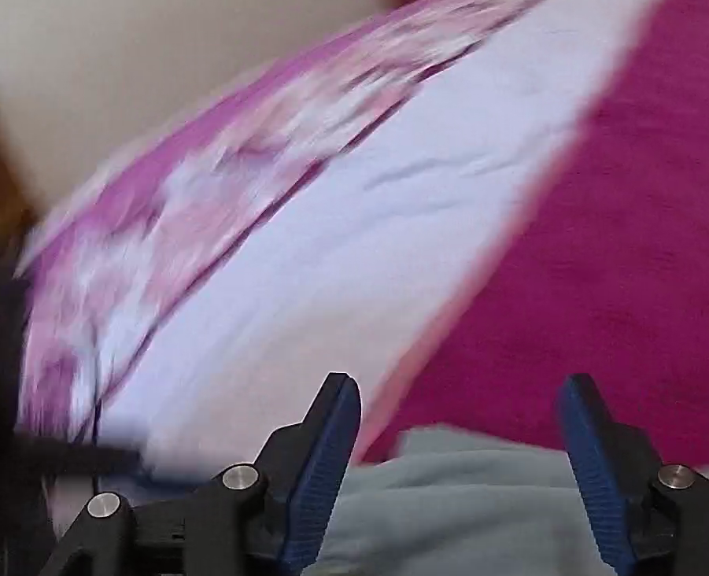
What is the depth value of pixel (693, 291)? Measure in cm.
20.9 cm

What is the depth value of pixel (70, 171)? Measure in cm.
144.7 cm

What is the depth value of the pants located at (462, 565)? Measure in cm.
15.2 cm

